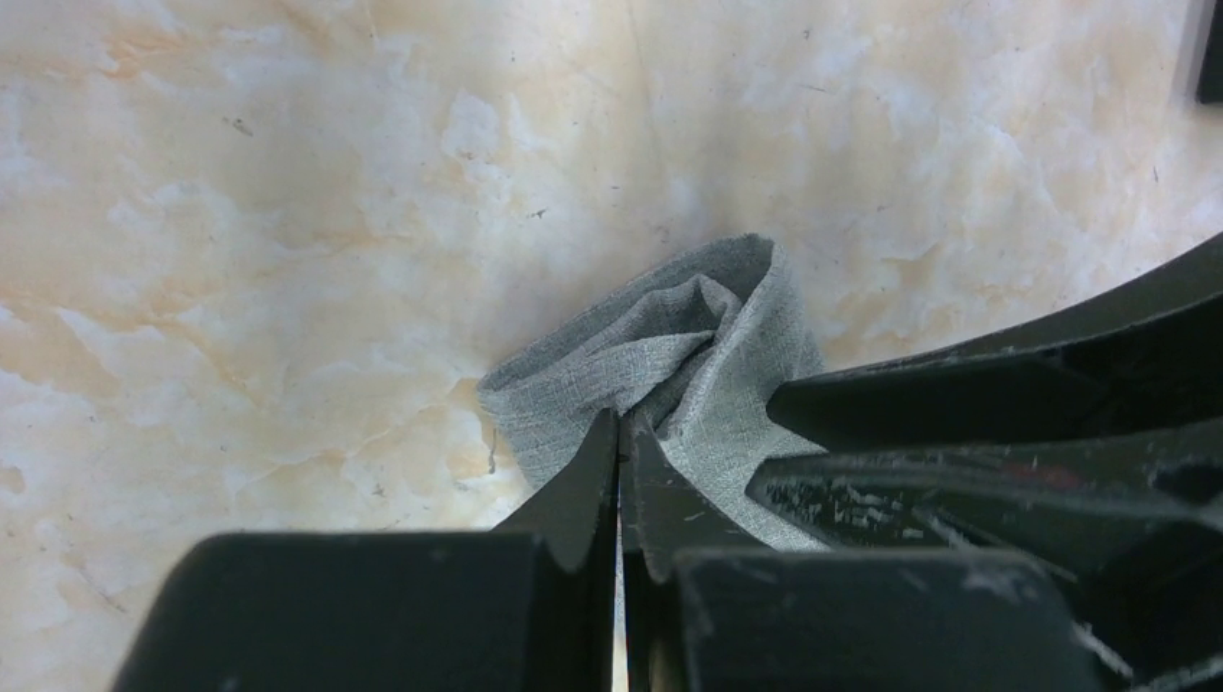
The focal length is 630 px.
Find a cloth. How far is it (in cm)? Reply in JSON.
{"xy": [681, 352], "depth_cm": 15.5}
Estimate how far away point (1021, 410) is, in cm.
14.2
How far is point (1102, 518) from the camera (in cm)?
10.1
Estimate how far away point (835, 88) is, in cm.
19.9
